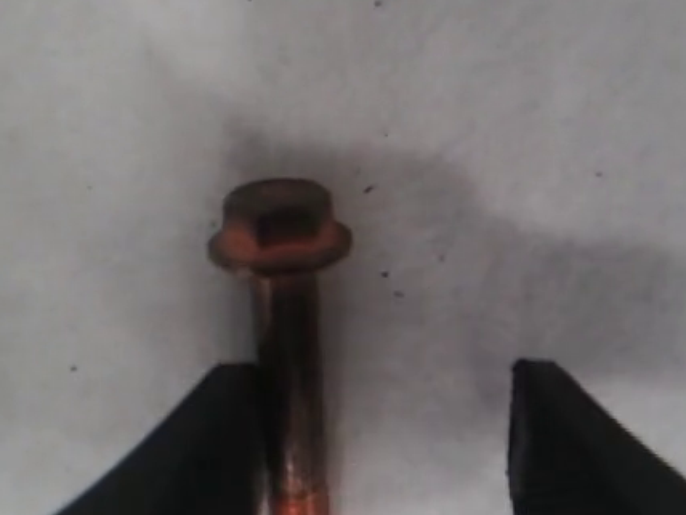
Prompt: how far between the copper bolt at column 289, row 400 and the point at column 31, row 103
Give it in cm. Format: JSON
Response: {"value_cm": 6.0}

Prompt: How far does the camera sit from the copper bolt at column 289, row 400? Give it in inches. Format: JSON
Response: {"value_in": 4.8}

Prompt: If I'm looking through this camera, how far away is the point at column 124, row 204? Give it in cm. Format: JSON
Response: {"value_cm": 12.6}

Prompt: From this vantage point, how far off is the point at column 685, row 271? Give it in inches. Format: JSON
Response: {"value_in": 5.1}

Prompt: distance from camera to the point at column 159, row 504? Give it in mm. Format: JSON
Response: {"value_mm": 81}

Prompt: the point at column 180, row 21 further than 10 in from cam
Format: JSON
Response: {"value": false}

